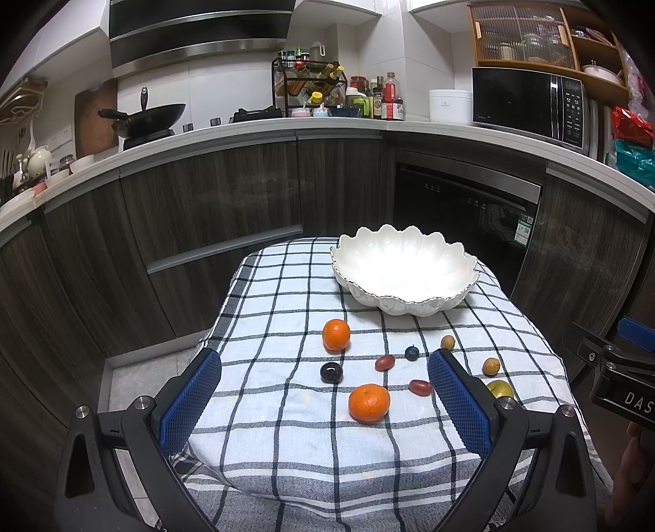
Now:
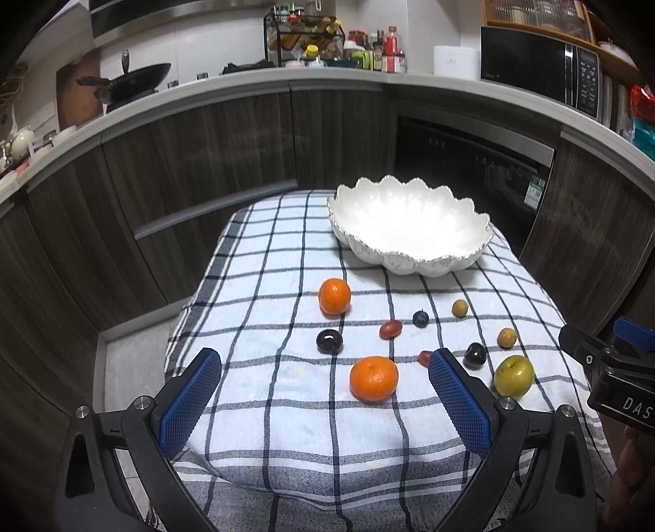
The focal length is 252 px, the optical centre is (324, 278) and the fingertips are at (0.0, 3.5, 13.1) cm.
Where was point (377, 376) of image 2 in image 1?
[371, 399]
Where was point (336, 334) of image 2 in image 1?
[337, 366]
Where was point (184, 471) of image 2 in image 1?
[198, 482]
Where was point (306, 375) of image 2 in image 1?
[311, 400]
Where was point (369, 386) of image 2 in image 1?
[364, 408]
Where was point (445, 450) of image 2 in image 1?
[433, 463]
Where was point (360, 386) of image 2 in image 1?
[357, 408]
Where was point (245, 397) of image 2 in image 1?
[257, 418]
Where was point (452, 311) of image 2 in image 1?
[441, 345]
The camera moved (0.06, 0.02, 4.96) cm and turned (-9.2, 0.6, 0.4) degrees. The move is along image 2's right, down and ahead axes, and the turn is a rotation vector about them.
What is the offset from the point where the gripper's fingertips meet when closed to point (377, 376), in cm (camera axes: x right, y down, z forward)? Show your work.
Match in image 1: (371, 399)
Lens distortion: too large to triangulate
Depth by eye: about 21.0 cm
Right of the camera: about 4.7 cm
Down from the camera: about 8.7 cm
From the fingertips = (right, down, depth) - fingertips = (4.7, 8.7, 21.0) - (0.0, 3.5, 13.1) = (4.7, 5.2, 7.9) cm
Would closing now pinch that exact spot? no
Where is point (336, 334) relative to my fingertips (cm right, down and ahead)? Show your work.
Match in image 1: (337, 366)
Lens distortion: too large to triangulate
Depth by eye: about 26.8 cm
Right of the camera = (x - centre x) * depth / focal length = (336 - 324) * 26.8 / 252 = 1.3 cm
Down from the camera = (y - centre y) * depth / focal length = (334 - 278) * 26.8 / 252 = 6.0 cm
From the fingertips = (right, down, depth) - fingertips = (1.3, 6.0, 26.8) - (0.0, 3.5, 13.1) = (1.3, 2.5, 13.7) cm
Would closing now pinch that exact spot? no
